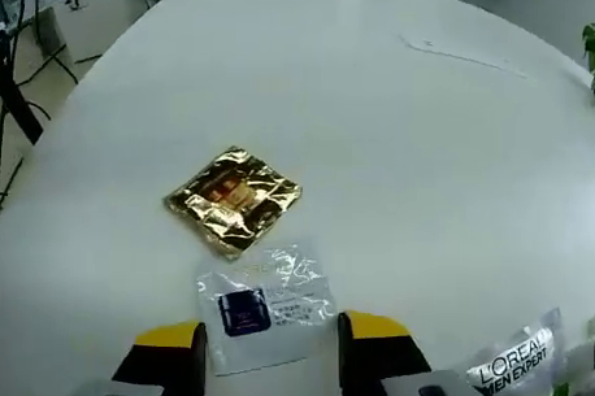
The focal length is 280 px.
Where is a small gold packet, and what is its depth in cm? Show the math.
Location: (237, 198)
Edges: (201, 230), (264, 164)
Apparent size = √((264 - 201)² + (230 - 164)²) = 91 px
Real size ≈ 5.8 cm
Distance = focal length × real size / apparent size = 280 × 5.8 / 91 = 17.8 cm
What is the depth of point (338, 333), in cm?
11.7
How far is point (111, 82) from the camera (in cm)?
27.5
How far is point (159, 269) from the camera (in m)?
0.141
